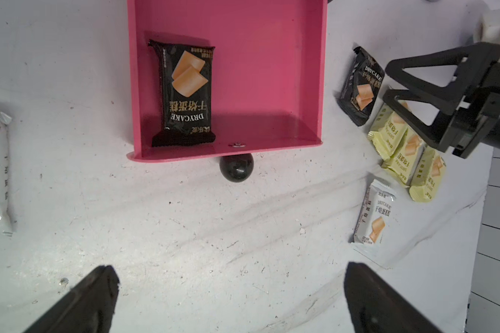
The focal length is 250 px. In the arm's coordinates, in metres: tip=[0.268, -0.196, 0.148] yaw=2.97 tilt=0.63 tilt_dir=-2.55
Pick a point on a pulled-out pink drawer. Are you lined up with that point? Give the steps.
Pulled-out pink drawer: at (133, 71)
Where the gripper would land, going straight down: (148, 188)
Offset right in the image ≈ -0.016 m
Offset up in the image ≈ 0.085 m
Image right, in the arm's axes = (cos(yaw), sin(yaw)) = (cos(2.97), sin(2.97)) = (-0.985, 0.171)
Image up, in the arm's axes = (-sin(yaw), cos(yaw)) = (-0.171, -0.985)
Move = offset right × image right + offset up × image up = -0.016 × (-0.985, 0.171) + 0.085 × (-0.171, -0.985) = (0.001, -0.086) m
Goal = tip + move = (0.268, -0.196) + (0.001, -0.086) = (0.269, -0.282) m
Length of the move = √(0.001² + (-0.086)²) = 0.086 m
Lined up (within 0.02 m)? 0.086 ≥ 0.02, so no
